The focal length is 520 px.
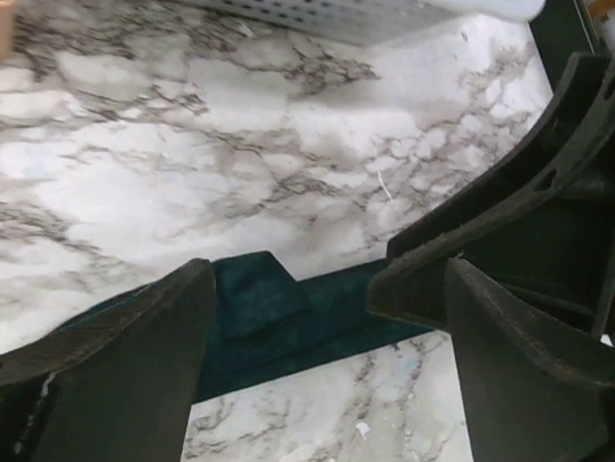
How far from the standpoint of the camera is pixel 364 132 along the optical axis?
12.47 inches

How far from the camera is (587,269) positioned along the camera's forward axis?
0.544 ft

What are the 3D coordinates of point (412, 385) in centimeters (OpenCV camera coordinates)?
(5.9, 8.6, 29.2)

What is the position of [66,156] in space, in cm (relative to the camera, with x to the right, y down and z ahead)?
(-10.4, -3.2, 23.3)

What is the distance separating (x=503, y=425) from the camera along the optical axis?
97mm

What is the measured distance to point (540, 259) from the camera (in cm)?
17.0

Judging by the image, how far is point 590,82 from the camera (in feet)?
0.617

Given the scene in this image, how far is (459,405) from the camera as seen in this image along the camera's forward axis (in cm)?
30.5

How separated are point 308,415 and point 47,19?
0.726 ft

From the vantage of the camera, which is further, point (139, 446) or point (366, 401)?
point (366, 401)

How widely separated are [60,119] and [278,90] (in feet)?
0.369

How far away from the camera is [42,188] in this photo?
0.226 m

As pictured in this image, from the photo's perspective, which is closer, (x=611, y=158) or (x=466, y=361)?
(x=466, y=361)

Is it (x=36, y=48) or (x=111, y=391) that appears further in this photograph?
(x=36, y=48)

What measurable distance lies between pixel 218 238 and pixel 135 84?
84mm

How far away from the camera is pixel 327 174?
0.973 feet

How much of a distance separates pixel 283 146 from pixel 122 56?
9.1 centimetres

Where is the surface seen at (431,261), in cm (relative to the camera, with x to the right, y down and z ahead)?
(4.5, 1.1, 18.6)

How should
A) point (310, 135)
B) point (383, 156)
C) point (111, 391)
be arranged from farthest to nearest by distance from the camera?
point (383, 156) → point (310, 135) → point (111, 391)

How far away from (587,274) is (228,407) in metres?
0.162

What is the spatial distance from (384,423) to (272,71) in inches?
7.95

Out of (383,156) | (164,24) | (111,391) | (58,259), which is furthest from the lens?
(383,156)

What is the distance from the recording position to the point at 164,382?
0.116m
